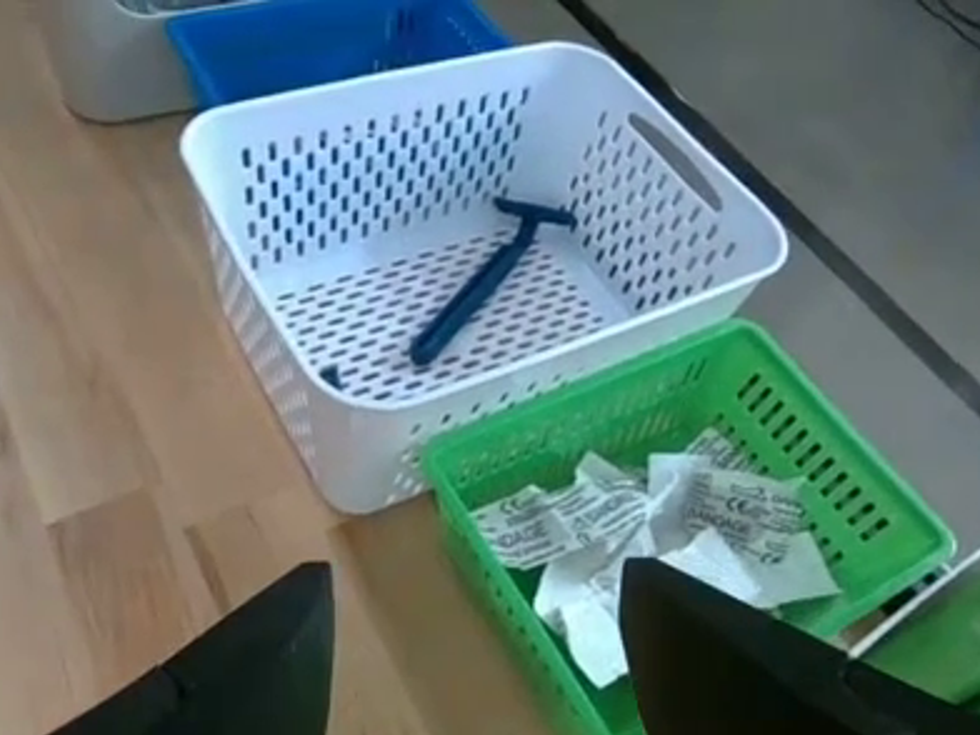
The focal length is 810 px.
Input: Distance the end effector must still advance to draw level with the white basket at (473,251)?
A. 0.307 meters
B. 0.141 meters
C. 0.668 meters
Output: A. 0.307 meters
